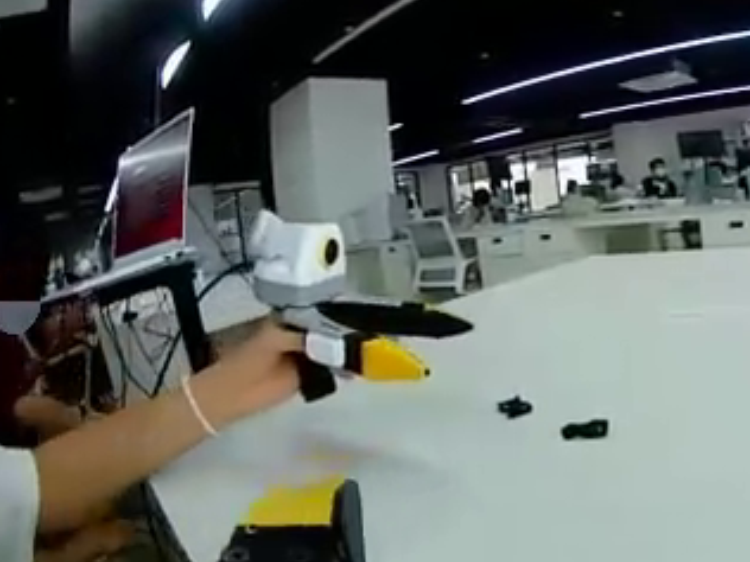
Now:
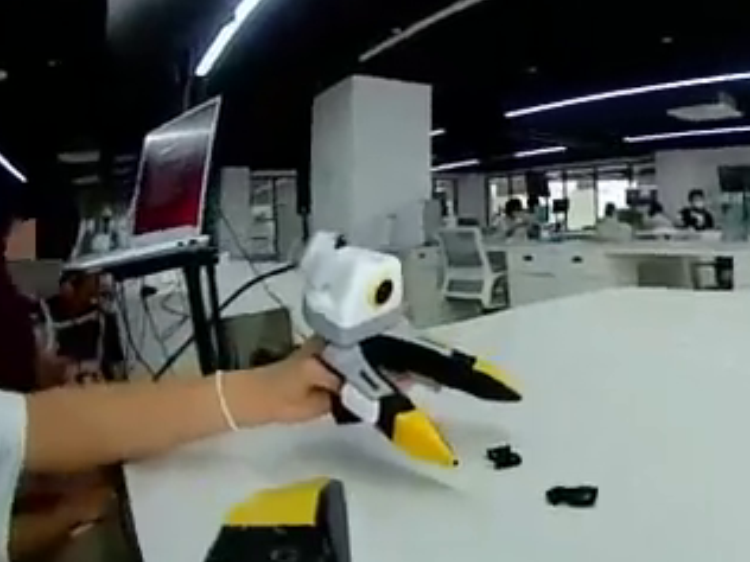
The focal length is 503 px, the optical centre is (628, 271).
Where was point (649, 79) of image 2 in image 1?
[601, 54]
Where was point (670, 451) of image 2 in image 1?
[668, 391]
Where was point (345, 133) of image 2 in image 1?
[304, 137]
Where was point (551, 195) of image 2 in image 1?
[513, 178]
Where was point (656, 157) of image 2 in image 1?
[613, 131]
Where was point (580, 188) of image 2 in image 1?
[540, 168]
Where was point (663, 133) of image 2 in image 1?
[619, 106]
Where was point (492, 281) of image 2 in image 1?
[464, 267]
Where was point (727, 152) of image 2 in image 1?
[685, 120]
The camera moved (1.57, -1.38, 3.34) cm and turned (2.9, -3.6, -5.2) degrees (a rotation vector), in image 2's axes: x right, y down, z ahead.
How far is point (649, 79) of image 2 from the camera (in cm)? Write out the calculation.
Match in image 1: (601, 54)
Lens distortion: too large to triangulate
Estimated depth ≈ 485.1 cm
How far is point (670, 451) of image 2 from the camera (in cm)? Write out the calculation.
Match in image 1: (668, 391)
Lens distortion: too large to triangulate
Estimated depth ≈ 36.8 cm
